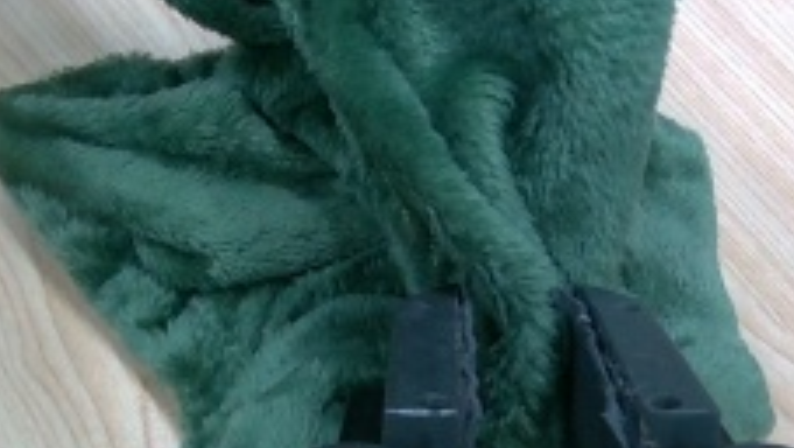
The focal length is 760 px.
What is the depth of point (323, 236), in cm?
15.8
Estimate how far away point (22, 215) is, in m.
0.18
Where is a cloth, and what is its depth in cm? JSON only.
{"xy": [417, 141], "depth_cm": 10.4}
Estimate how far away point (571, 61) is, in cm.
10.6
